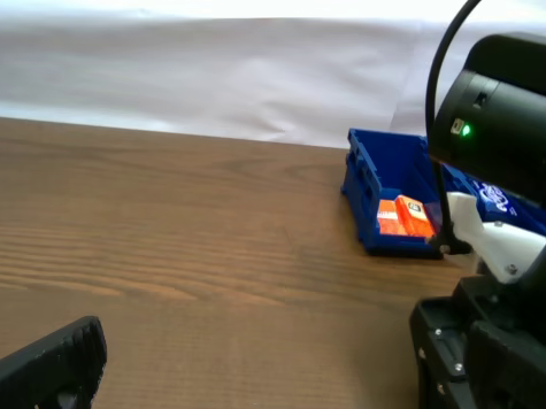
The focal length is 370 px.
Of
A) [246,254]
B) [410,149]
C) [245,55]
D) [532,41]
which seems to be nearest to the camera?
[532,41]

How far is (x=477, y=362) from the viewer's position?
85 millimetres

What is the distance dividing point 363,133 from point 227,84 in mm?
219

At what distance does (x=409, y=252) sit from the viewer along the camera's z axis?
40.0cm

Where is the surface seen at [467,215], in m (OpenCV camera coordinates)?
(0.124, 0.007, 0.235)

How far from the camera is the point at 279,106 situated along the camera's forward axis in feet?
1.860

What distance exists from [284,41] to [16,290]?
426mm

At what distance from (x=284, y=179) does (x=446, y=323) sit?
0.342 metres

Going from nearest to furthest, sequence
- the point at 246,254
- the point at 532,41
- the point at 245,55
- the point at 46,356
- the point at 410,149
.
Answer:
the point at 46,356
the point at 532,41
the point at 246,254
the point at 410,149
the point at 245,55

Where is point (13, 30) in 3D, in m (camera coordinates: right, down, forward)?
(-0.359, -0.241, 0.515)

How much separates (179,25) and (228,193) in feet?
0.792

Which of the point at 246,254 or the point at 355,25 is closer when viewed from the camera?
the point at 246,254

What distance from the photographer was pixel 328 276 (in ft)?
1.203

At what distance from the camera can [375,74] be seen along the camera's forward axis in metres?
0.537

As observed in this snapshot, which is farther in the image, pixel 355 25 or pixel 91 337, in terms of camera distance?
pixel 355 25

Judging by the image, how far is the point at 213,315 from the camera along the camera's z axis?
0.313m

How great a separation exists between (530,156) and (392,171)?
13.42 inches

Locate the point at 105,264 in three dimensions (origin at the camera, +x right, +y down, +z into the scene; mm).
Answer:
(-157, 56, 348)

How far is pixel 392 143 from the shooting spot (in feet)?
1.535

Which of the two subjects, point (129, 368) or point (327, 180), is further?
point (327, 180)

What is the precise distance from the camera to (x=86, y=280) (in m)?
0.330

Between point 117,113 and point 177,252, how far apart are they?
31.6 centimetres

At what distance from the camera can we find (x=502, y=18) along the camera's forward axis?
49.7 centimetres
